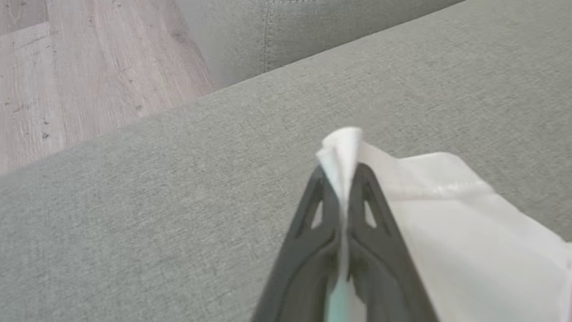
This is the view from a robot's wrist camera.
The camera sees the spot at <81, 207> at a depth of 0.234 metres.
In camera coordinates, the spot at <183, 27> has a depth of 0.882 metres.
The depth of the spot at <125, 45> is 0.870 metres.
